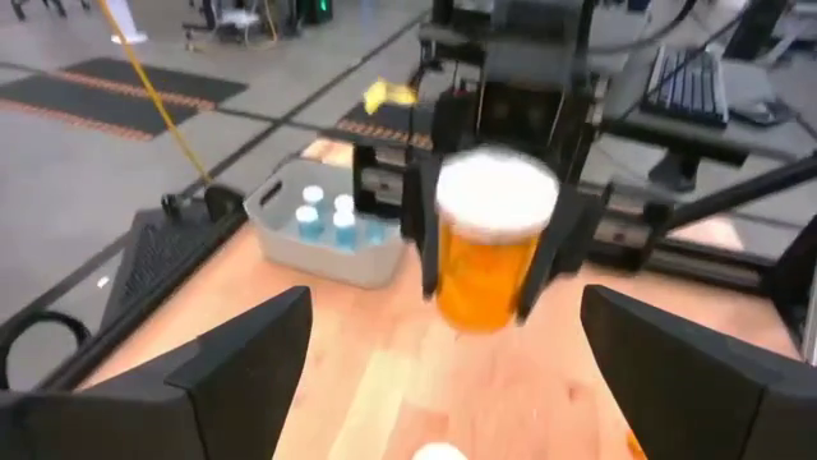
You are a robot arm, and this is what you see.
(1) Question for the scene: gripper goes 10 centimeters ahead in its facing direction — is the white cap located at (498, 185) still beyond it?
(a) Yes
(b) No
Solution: b
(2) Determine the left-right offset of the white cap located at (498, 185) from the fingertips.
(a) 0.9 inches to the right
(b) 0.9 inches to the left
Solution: a
